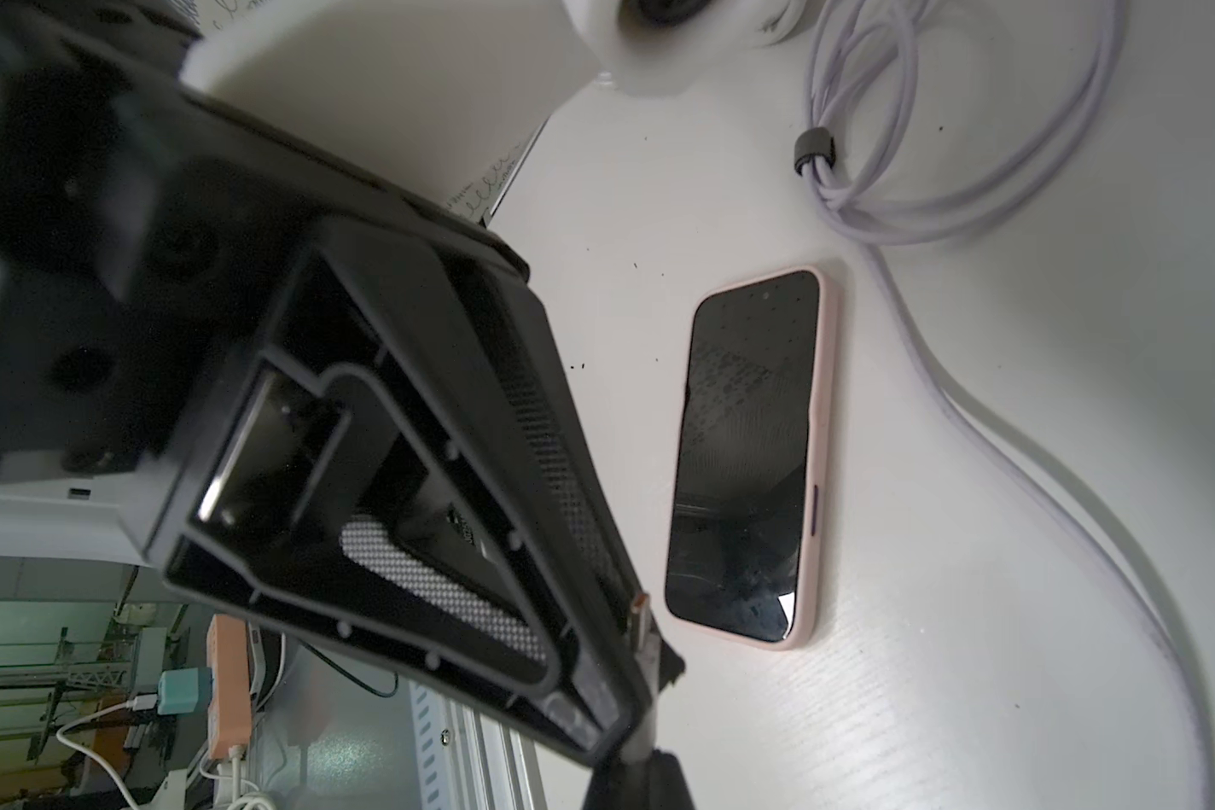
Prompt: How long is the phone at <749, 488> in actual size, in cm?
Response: 15.5 cm

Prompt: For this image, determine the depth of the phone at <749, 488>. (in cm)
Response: 25.4 cm

